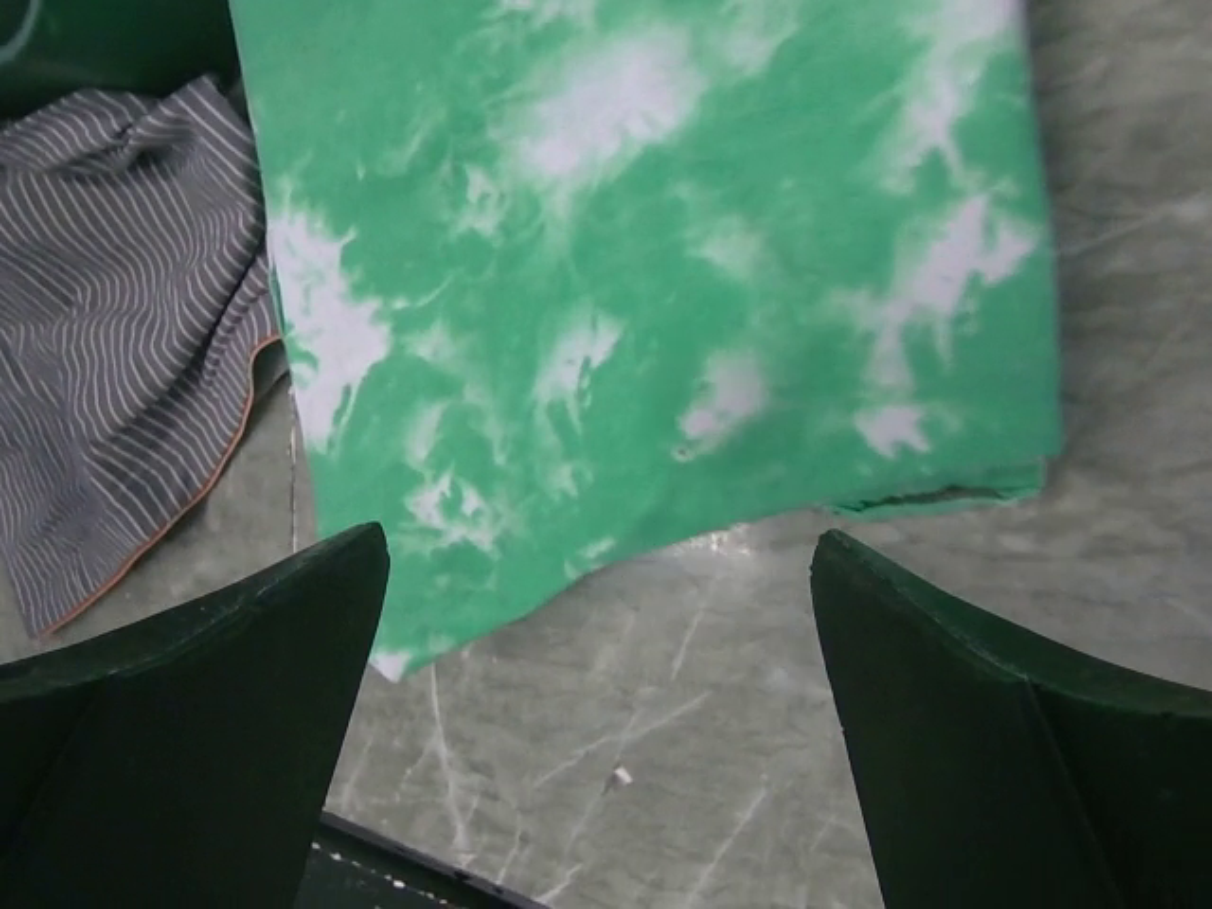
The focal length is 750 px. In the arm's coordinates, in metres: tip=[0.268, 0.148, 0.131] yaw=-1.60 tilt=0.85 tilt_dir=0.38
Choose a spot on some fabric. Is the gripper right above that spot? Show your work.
Fabric: at (137, 307)
Going straight down, the gripper lands at: (695, 495)
Error right in the picture ≈ -0.303 m
Error up in the picture ≈ 0.064 m
Picture right, in the arm's axes = (cos(yaw), sin(yaw)) = (cos(-1.60), sin(-1.60)) = (-0.029, -1.000)
Picture up, in the arm's axes = (-sin(yaw), cos(yaw)) = (1.000, -0.029)
Move = error right × picture right + error up × picture up = -0.303 × (-0.029, -1.000) + 0.064 × (1.000, -0.029) = (0.073, 0.301) m
Target = tip + move = (0.268, 0.148) + (0.073, 0.301) = (0.341, 0.449) m
Length of the move = √(0.073² + 0.301²) = 0.310 m
Lined up (within 0.02 m)? 0.310 ≥ 0.02, so no
